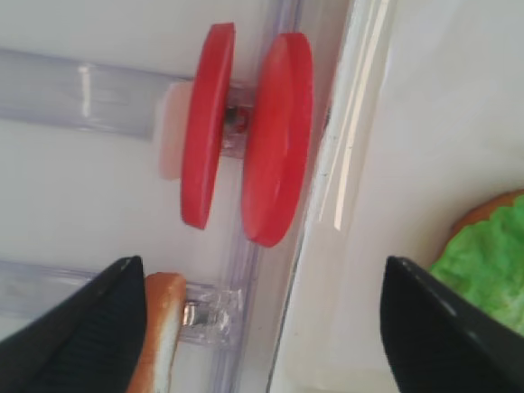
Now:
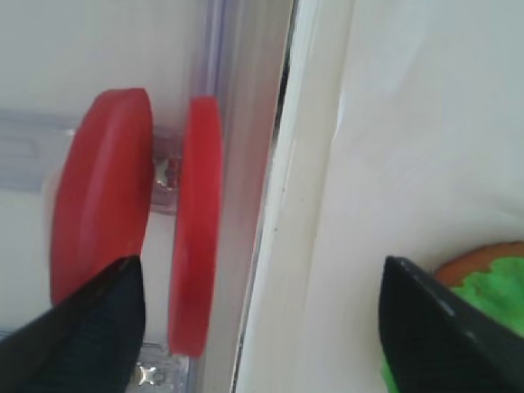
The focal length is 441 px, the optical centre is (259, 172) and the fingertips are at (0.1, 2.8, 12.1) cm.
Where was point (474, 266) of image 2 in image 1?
[500, 203]
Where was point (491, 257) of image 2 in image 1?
[514, 195]
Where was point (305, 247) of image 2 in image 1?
[350, 192]
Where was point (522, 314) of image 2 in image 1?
out of view
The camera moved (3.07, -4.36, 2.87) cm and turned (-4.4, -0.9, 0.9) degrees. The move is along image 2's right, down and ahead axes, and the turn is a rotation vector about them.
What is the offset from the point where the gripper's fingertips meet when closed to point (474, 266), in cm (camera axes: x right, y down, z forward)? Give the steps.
In image 1: (500, 203)
Lens distortion: small
Corrected for the turn = (500, 203) rotated by (4.4, 0.9, -0.9) degrees = (509, 165)
Parallax in y = 165 - 266 = -101 px
Pixels from centre = 165 - 172 = -7 px
Depth = (focal length * move down - pixels from centre * move ahead) / parallax = (441 * (-4.36) - (-7) * 2.87) / (-101) = (-1922.76 - (-20.09)) / (-101) = -1902.67 / (-101) = 18.8 cm
Right of the camera = (x - centre x) * depth / focal length = (474 - 259) * 18.8 / 441 = 9.2 cm
Down from the camera = (y - centre y) * depth / focal length = (266 - 172) * 18.8 / 441 = 4.0 cm
From the fingertips = (right, down, depth) - fingertips = (9.2, 4.0, 18.8) - (0.1, 2.8, 12.1) = (9.1, 1.2, 6.7) cm
Between the fingers? no
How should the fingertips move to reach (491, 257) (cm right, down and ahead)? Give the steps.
In image 1: (514, 195)
Lens distortion: small
Corrected for the turn = (514, 195) rotated by (4.4, 0.9, -0.9) degrees = (523, 157)
Parallax in y = 157 - 257 = -100 px
Pixels from centre = 157 - 172 = -15 px
Depth = (focal length * move down - pixels from centre * move ahead) / parallax = (441 * (-4.36) - (-15) * 2.87) / (-100) = (-1922.76 - (-43.05)) / (-100) = -1879.71 / (-100) = 18.8 cm
Right of the camera = (x - centre x) * depth / focal length = (491 - 259) * 18.8 / 441 = 9.9 cm
Down from the camera = (y - centre y) * depth / focal length = (257 - 172) * 18.8 / 441 = 3.6 cm
From the fingertips = (right, down, depth) - fingertips = (9.9, 3.6, 18.8) - (0.1, 2.8, 12.1) = (9.8, 0.8, 6.7) cm
Between the fingers? no
